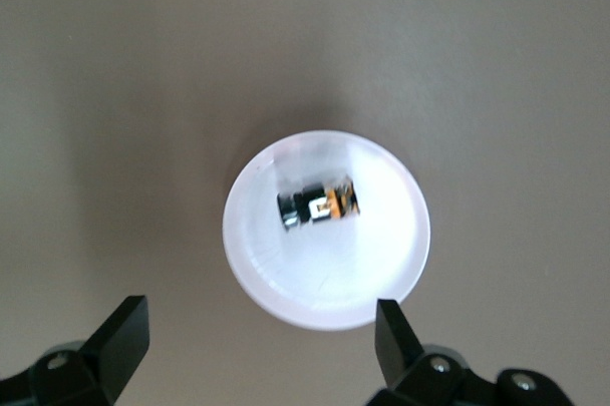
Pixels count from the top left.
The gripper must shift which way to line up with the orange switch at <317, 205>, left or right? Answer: Right.
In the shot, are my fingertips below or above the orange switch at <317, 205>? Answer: Below.
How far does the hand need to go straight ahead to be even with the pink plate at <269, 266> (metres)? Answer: About 0.202 m.
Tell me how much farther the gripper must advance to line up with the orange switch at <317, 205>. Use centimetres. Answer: About 15.8 cm.
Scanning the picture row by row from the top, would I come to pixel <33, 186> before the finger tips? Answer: Yes.
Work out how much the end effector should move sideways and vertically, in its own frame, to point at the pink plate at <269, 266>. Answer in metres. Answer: Left 0.008 m and down 0.059 m.
